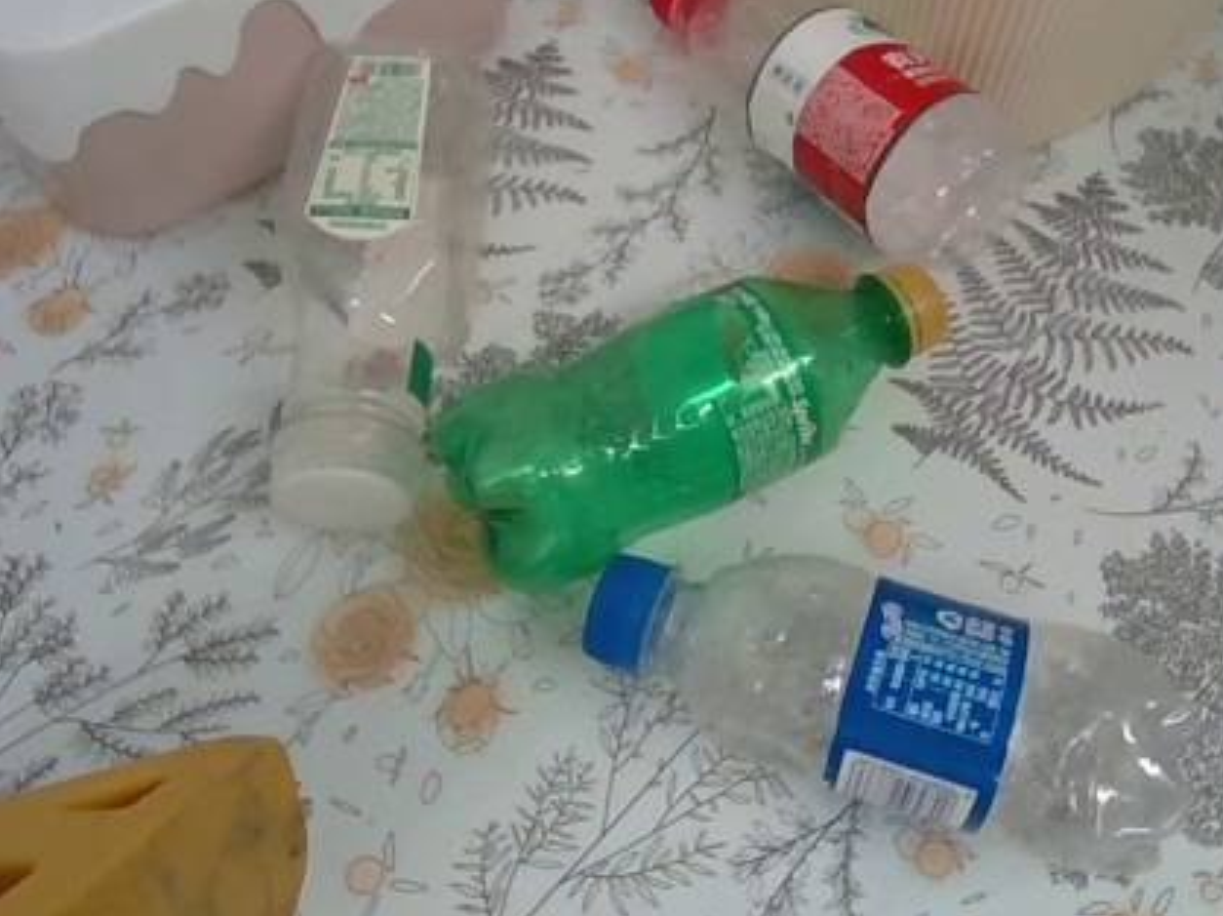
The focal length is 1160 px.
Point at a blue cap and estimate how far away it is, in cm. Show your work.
Location: (633, 586)
Endpoints: (607, 664), (641, 558)
Span in pixels = √((641 - 607)² + (664 - 558)²) = 111 px
Real span ≈ 2.9 cm
Depth = focal length × real span / span in pixels = 1160 × 2.9 / 111 = 30.3 cm
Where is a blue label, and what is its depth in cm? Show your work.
Location: (940, 668)
Endpoints: (901, 813), (960, 604)
Span in pixels = √((960 - 901)² + (813 - 604)²) = 217 px
Real span ≈ 5.3 cm
Depth = focal length × real span / span in pixels = 1160 × 5.3 / 217 = 28.3 cm
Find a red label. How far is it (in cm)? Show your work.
Location: (873, 95)
Endpoints: (818, 188), (916, 53)
Span in pixels = √((916 - 818)² + (188 - 53)²) = 167 px
Real span ≈ 5.6 cm
Depth = focal length × real span / span in pixels = 1160 × 5.6 / 167 = 38.9 cm
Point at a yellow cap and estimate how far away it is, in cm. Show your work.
Location: (926, 308)
Endpoints: (900, 265), (937, 345)
Span in pixels = √((937 - 900)² + (345 - 265)²) = 88 px
Real span ≈ 2.8 cm
Depth = focal length × real span / span in pixels = 1160 × 2.8 / 88 = 36.9 cm
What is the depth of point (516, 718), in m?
0.322
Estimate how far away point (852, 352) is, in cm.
35.0
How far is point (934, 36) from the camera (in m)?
0.428
